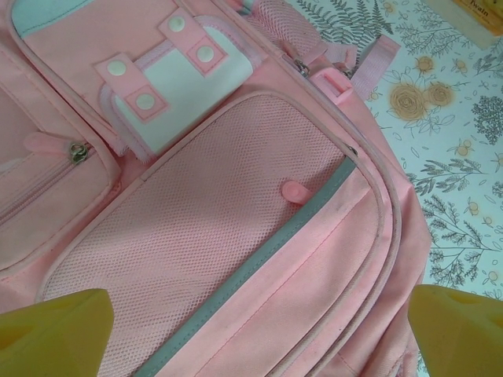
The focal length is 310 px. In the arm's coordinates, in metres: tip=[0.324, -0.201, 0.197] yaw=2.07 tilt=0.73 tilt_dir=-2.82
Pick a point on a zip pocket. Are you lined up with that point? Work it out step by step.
Zip pocket: pixel (208, 210)
Going straight down, the gripper lands at: (234, 286)
Error right in the image: about -0.017 m
Error up in the image: about 0.048 m
Image right, in the arm's axes = (cos(yaw), sin(yaw)) = (cos(2.07), sin(2.07)) = (-0.479, 0.878)
Image up, in the arm's axes = (-sin(yaw), cos(yaw)) = (-0.878, -0.479)
Move = error right * image right + error up * image up = -0.017 * (-0.479, 0.878) + 0.048 * (-0.878, -0.479) = (-0.034, -0.038) m
New position = tip + move = (0.324, -0.201) + (-0.034, -0.038) = (0.290, -0.239) m
Length of the move = sqrt((-0.034)^2 + (-0.038)^2) = 0.051 m
Lined up (within 0.02 m)? 0.051 >= 0.02, so no
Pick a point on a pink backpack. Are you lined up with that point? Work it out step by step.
Pink backpack: pixel (198, 169)
Going straight down, the gripper lands at: (234, 286)
Error right in the image: about -0.025 m
Error up in the image: about 0.077 m
Image right, in the arm's axes = (cos(yaw), sin(yaw)) = (cos(2.07), sin(2.07)) = (-0.479, 0.878)
Image up, in the arm's axes = (-sin(yaw), cos(yaw)) = (-0.878, -0.479)
Move = error right * image right + error up * image up = -0.025 * (-0.479, 0.878) + 0.077 * (-0.878, -0.479) = (-0.056, -0.059) m
New position = tip + move = (0.324, -0.201) + (-0.056, -0.059) = (0.268, -0.260) m
Length of the move = sqrt((-0.056)^2 + (-0.059)^2) = 0.081 m
Lined up (within 0.02 m)? 0.081 >= 0.02, so no
